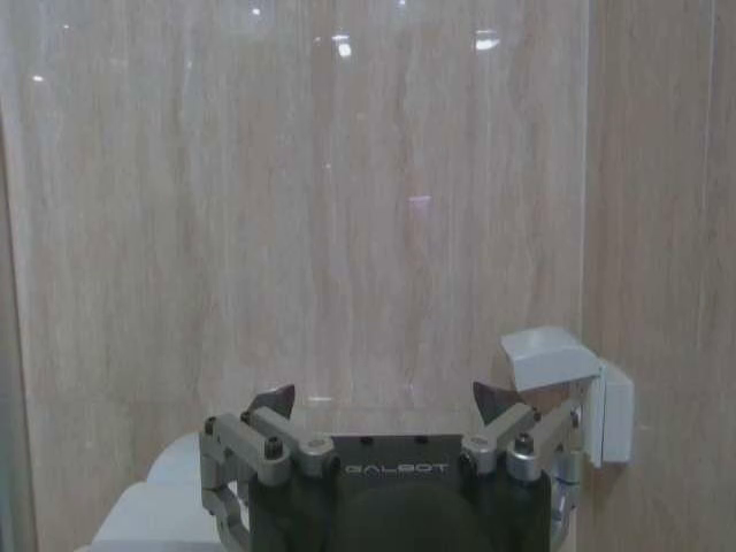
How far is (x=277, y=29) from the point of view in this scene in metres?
0.652

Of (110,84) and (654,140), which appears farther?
(110,84)

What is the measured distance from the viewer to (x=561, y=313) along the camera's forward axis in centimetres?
63.4

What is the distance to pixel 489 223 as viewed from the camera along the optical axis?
2.087 feet

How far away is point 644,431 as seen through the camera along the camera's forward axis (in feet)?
1.552

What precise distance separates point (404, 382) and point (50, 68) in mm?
795

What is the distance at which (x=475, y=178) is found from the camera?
2.081 ft

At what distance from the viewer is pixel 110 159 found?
0.691 metres

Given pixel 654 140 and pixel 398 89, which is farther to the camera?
pixel 398 89

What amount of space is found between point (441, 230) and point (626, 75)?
306mm

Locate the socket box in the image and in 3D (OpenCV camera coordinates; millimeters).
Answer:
(550, 361), at (245, 83, 503)

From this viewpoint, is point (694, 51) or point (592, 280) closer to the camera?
point (694, 51)

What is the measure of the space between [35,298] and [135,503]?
1.592 ft

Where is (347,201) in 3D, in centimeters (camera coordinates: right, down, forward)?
(-3.9, -10.3, 65.3)

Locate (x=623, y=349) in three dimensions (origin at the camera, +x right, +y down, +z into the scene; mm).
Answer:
(355, 72, 516)

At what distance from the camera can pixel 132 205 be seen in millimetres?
691

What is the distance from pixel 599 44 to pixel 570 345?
36.3 cm

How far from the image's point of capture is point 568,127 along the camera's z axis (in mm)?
621
